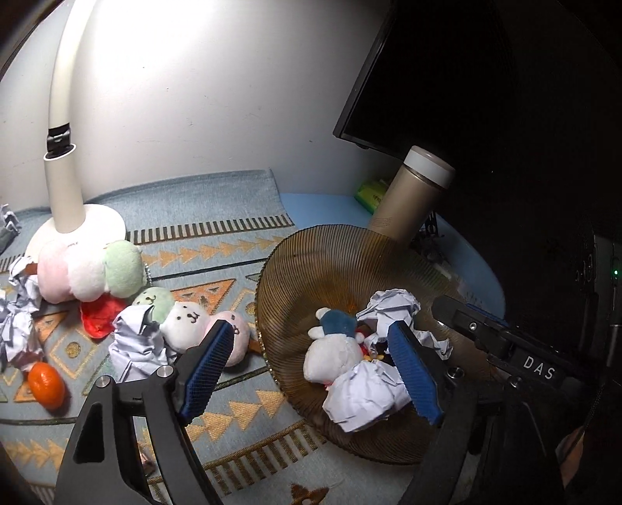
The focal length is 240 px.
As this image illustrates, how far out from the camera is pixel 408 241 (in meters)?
0.32

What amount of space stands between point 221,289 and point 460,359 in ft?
0.95

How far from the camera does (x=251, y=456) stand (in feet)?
0.45

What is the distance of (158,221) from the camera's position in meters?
0.28

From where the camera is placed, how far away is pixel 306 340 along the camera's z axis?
0.23 metres

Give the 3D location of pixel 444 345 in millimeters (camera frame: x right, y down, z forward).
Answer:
(143, 92, 211)

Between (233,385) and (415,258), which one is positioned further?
(415,258)

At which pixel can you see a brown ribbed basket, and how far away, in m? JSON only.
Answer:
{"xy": [322, 263], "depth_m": 0.286}

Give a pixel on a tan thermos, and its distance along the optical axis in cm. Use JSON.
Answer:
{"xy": [412, 197], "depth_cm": 27.7}

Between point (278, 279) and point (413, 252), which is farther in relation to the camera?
point (413, 252)

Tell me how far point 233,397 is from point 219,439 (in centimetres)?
4.0

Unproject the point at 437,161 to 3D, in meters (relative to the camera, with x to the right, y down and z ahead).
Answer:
(0.159, -0.120, 0.245)

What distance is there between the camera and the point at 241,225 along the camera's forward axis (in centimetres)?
34.0

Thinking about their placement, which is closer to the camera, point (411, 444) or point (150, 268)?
point (411, 444)

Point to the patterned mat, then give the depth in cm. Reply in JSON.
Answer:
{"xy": [218, 233], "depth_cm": 30.8}

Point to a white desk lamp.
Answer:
(62, 194)

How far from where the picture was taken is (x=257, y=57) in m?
0.24

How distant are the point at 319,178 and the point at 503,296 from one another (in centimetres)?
49.6

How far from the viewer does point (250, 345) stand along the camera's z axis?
0.665 ft

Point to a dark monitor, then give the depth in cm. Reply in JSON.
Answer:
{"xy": [427, 77], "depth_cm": 24.9}

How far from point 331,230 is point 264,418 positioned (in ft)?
0.70

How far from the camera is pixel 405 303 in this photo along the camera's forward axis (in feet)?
0.79

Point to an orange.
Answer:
[46, 384]
